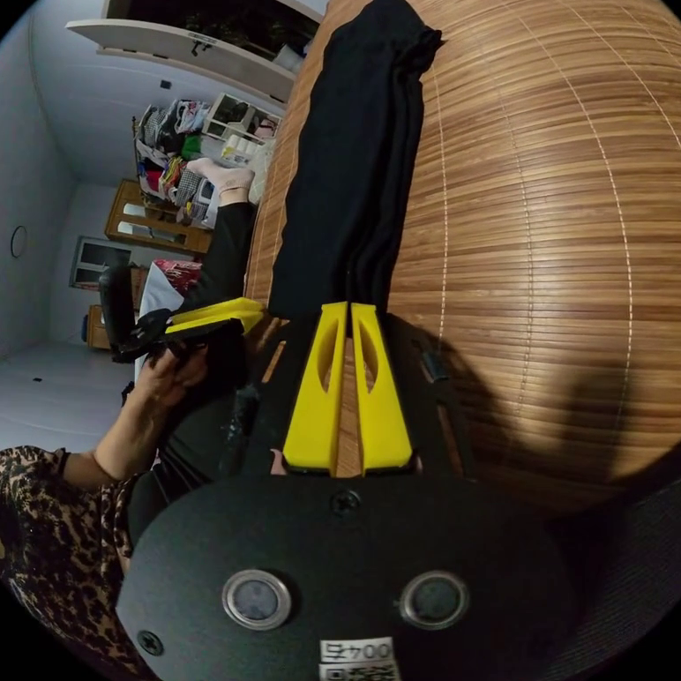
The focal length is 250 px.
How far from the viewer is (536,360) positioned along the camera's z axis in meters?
0.110

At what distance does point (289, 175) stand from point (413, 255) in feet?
1.012

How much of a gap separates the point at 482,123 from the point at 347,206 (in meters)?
0.136

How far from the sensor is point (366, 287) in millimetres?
193

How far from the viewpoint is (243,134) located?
1.558 meters

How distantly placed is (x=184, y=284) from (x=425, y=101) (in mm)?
1440

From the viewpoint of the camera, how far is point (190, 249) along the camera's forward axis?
323.0 centimetres

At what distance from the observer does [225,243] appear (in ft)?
1.804

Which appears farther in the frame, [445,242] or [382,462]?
[445,242]

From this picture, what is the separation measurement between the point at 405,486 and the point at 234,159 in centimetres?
248.8

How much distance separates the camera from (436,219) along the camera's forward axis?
15.9cm

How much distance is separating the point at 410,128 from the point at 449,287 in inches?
6.04

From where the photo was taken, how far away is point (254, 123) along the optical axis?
1.551 meters

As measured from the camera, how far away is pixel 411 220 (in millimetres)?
176

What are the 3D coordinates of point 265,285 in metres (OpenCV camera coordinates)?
(-0.119, -0.086, 0.374)

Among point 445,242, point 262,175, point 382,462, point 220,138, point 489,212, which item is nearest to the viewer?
point 382,462

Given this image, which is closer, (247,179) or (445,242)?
(445,242)

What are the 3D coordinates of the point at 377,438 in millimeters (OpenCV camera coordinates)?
(10, 28, 67)

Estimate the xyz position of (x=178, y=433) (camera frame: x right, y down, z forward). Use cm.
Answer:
(-26.7, 15.8, 34.5)

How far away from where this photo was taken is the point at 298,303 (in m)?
0.265

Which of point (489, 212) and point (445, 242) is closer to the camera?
point (489, 212)

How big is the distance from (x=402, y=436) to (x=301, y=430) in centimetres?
2.9

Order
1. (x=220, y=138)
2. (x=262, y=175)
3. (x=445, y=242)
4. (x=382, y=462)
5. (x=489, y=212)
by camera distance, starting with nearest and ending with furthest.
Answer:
(x=382, y=462) → (x=489, y=212) → (x=445, y=242) → (x=262, y=175) → (x=220, y=138)
